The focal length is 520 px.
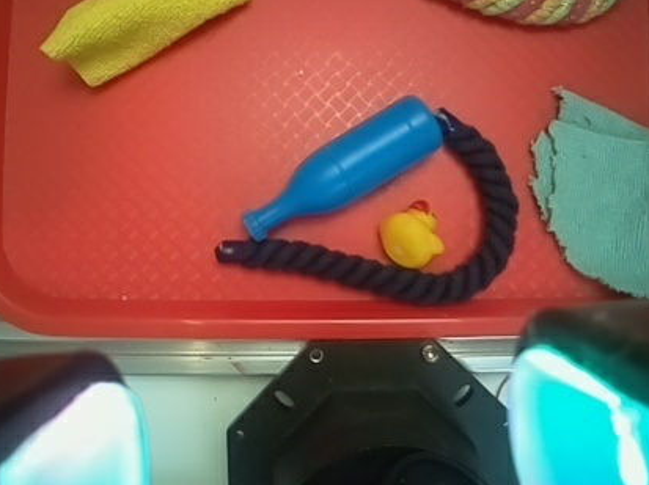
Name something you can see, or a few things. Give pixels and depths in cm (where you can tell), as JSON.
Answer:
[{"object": "navy rope", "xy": [492, 212]}, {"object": "teal cloth", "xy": [616, 196], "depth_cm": 28.3}, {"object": "yellow duck", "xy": [409, 239], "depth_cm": 26.8}, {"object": "tray", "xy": [167, 165], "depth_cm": 28.8}, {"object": "blue bottle", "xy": [357, 162], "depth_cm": 26.2}]

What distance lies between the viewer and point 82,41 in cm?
25.8

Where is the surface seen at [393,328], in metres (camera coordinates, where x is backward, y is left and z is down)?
(-0.277, -0.036, 0.046)

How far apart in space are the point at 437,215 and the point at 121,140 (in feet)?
0.597

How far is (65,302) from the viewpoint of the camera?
285 mm

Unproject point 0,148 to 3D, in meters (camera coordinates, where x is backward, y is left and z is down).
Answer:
(-0.285, 0.184, -0.053)

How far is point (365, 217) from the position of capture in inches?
11.32

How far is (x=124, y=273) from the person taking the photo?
28.9cm

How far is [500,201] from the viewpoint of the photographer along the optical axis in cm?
27.8

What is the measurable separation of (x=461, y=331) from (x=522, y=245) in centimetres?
6.1

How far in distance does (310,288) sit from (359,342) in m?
0.042

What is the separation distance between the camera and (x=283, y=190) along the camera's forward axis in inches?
10.95

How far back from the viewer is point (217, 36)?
11.30 inches

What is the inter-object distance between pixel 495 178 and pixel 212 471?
0.224m

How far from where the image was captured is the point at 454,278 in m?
0.276
